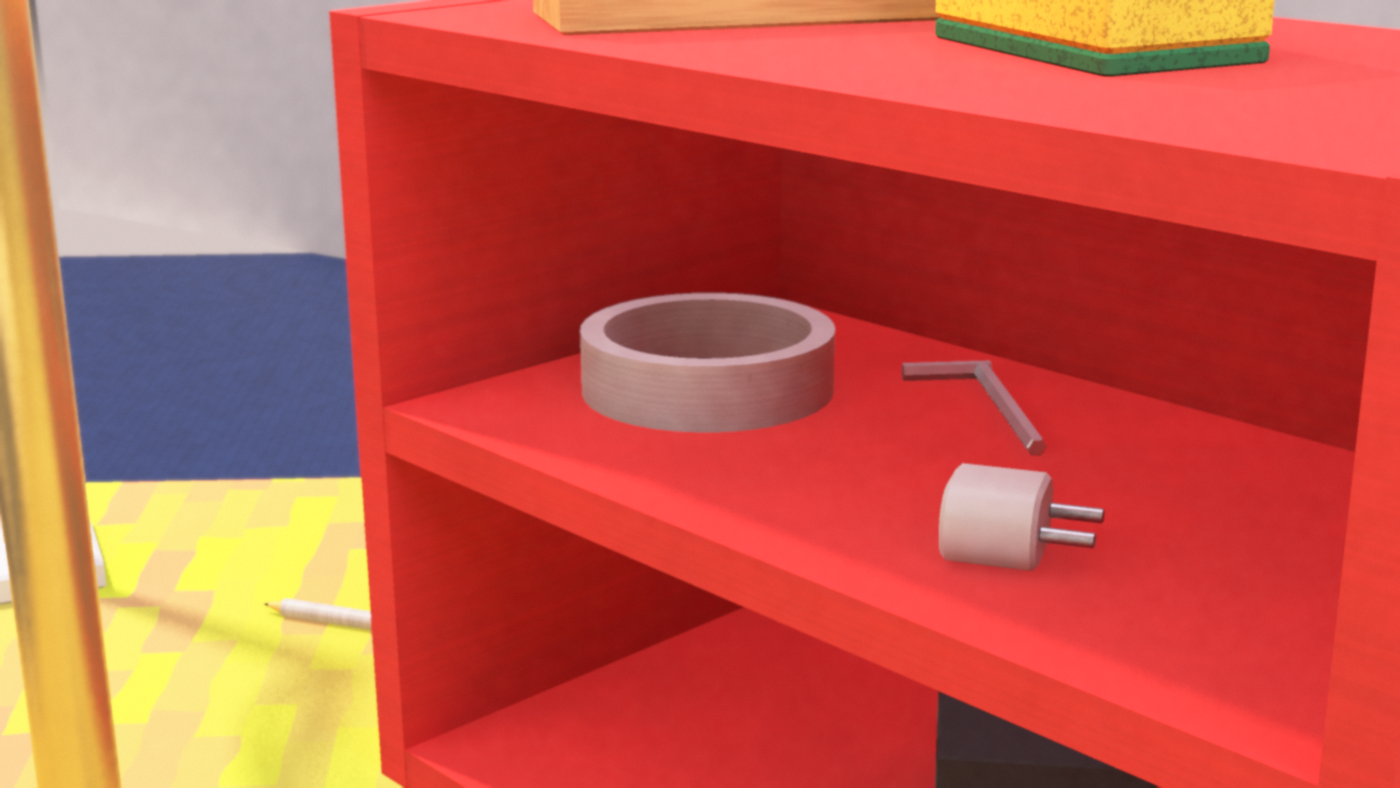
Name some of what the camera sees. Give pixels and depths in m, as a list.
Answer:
- hex key [989, 386]: 0.678 m

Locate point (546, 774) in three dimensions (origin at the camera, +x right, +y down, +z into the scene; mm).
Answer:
(-57, 142, 701)

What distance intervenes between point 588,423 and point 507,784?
143 millimetres

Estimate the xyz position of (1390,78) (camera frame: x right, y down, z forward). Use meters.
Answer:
(0.183, -0.083, 0.496)

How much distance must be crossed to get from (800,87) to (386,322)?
0.757 feet

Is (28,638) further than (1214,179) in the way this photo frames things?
Yes

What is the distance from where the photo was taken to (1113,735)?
46.2cm

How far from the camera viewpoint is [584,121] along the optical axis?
709 mm

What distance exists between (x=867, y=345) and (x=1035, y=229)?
84 mm

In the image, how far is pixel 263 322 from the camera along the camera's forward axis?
4.70 m

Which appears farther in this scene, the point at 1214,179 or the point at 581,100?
the point at 581,100

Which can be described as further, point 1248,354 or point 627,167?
point 627,167

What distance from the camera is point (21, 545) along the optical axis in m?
0.54

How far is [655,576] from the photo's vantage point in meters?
0.79

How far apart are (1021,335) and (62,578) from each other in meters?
0.36

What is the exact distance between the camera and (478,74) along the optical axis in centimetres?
58.9

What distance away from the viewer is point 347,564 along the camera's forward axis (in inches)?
36.54

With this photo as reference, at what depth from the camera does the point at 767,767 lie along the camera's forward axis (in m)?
0.70
